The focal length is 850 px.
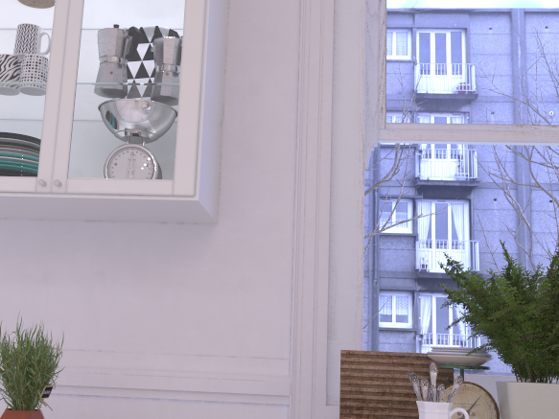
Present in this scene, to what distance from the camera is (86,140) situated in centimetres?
235

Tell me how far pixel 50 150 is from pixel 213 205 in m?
0.52

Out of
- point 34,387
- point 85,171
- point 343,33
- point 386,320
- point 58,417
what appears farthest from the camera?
point 386,320

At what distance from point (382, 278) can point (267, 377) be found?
136 inches

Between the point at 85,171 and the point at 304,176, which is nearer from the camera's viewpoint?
the point at 85,171

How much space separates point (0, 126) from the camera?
2.37 m

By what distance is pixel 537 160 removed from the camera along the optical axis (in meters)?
6.04

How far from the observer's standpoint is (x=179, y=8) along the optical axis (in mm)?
2405

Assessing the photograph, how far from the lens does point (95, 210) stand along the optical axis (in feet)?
8.28

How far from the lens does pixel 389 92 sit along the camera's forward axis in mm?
2887

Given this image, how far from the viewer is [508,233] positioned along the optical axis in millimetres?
5963

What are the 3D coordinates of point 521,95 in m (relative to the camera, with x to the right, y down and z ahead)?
(0.81, -0.38, 2.86)

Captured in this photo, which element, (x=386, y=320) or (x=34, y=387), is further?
(x=386, y=320)

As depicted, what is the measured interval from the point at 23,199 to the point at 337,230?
0.97 metres

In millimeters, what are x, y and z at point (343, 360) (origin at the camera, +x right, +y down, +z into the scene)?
(169, 397, 2280)

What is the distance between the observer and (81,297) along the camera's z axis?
267cm

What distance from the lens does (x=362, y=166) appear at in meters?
2.73

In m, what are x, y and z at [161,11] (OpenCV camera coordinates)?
(-0.34, -0.57, 2.41)

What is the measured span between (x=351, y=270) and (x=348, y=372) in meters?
0.47

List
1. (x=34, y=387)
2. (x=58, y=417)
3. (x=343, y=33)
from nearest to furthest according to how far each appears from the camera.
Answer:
(x=34, y=387) < (x=58, y=417) < (x=343, y=33)

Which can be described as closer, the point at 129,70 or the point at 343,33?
the point at 129,70

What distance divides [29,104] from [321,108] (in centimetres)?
92

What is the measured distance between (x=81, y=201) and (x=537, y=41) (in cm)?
161
